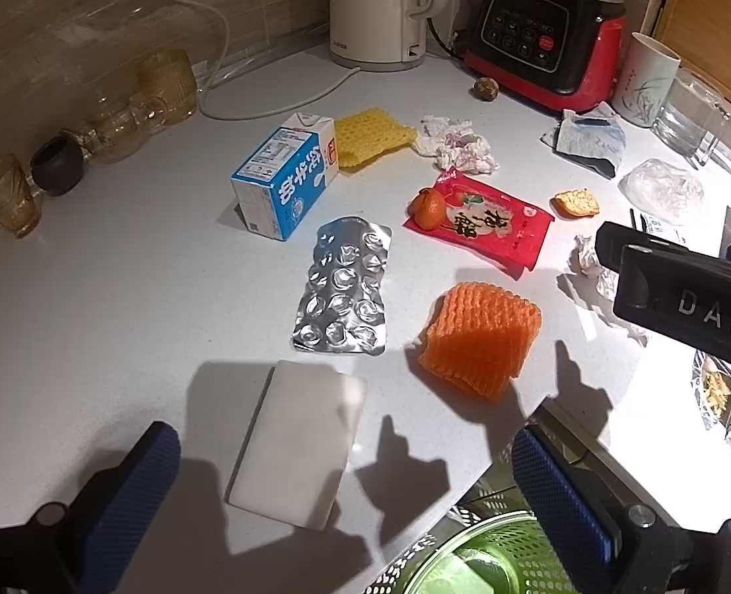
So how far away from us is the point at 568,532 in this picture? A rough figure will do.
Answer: approximately 7 centimeters
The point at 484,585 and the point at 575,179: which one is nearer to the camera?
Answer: the point at 575,179
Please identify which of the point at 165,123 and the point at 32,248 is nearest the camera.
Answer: the point at 32,248
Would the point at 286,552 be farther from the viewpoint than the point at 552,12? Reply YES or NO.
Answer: NO
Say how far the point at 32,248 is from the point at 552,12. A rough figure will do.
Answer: approximately 70 centimeters
